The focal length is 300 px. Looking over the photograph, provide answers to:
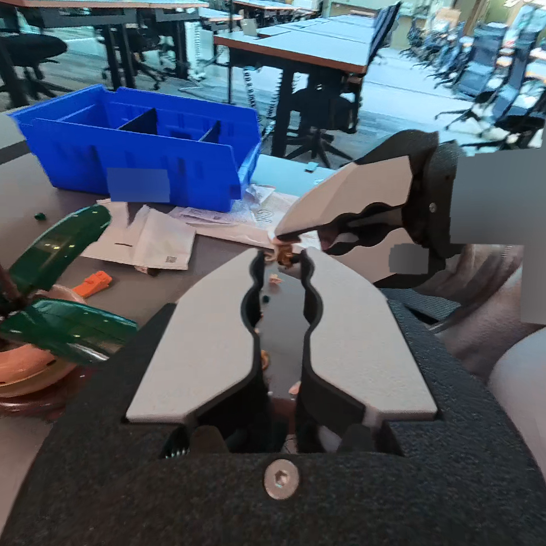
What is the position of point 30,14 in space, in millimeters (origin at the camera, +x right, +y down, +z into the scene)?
(-1371, -1473, 1746)

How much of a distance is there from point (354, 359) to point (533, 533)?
0.132ft

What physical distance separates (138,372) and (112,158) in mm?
417

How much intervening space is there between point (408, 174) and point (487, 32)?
14.761ft

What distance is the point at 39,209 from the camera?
418 mm

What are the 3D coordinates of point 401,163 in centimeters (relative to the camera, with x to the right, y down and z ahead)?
(7.3, -6.1, 16.5)

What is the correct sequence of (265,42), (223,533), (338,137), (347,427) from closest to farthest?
(223,533) → (347,427) → (265,42) → (338,137)

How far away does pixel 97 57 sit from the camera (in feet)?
13.277

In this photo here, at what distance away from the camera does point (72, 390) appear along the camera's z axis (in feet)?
0.739

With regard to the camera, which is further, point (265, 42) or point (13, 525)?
point (265, 42)

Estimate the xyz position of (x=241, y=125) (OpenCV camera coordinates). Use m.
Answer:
(-0.056, -0.267, 0.544)

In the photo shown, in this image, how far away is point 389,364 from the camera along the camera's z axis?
0.238 feet

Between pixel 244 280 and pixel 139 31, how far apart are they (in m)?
4.010

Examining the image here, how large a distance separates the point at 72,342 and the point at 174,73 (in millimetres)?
4641

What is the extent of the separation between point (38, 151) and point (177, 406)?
1.614 feet

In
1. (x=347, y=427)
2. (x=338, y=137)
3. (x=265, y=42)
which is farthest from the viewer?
(x=338, y=137)

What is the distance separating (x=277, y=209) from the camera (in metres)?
0.487

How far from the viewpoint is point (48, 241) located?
218 millimetres

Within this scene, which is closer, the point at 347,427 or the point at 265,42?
the point at 347,427

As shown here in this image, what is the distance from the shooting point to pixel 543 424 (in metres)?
0.194

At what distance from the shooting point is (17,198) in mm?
429

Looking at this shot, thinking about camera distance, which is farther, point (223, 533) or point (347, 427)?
point (347, 427)

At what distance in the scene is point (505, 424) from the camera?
0.059 m
